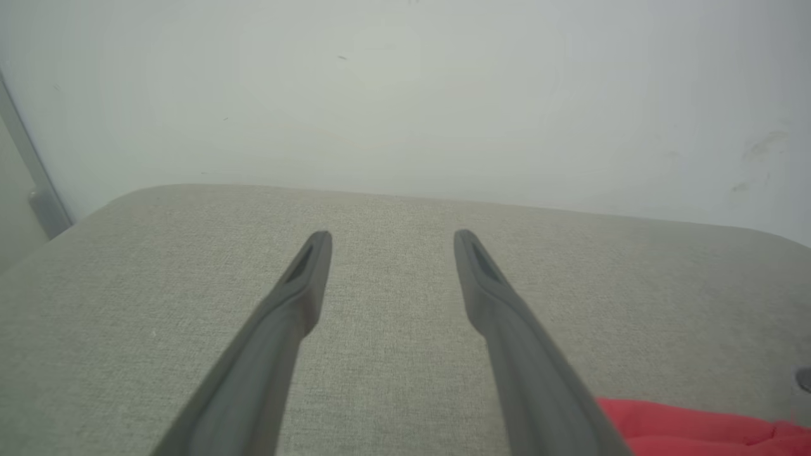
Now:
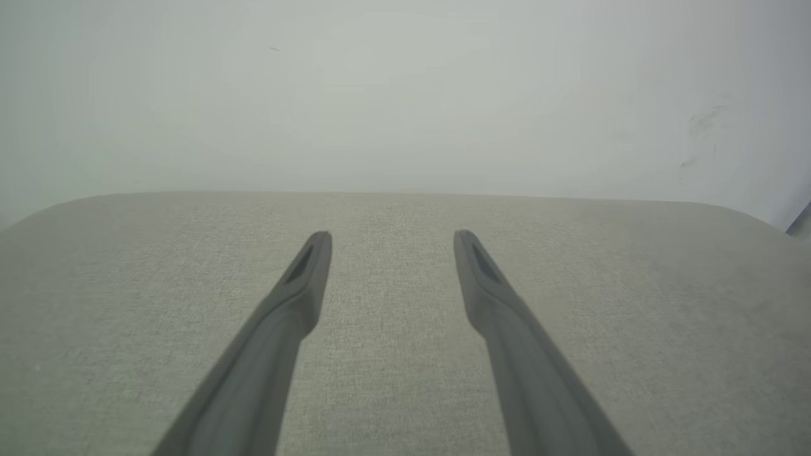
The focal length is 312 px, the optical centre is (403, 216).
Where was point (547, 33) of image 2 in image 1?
[604, 51]
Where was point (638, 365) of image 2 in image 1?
[688, 379]
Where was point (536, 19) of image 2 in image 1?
[595, 37]
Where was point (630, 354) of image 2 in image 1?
[680, 369]
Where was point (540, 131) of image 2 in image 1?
[589, 146]
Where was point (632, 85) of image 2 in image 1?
[687, 106]
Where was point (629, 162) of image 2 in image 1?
[678, 182]
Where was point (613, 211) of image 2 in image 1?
[662, 231]
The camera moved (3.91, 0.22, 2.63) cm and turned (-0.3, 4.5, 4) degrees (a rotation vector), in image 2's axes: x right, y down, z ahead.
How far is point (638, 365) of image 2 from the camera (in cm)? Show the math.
In image 1: (688, 379)
Lens distortion: too large to triangulate
Depth by eye ≈ 22.0 cm
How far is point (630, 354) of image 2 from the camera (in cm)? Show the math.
In image 1: (680, 369)
Lens distortion: too large to triangulate
Depth by eye ≈ 22.7 cm
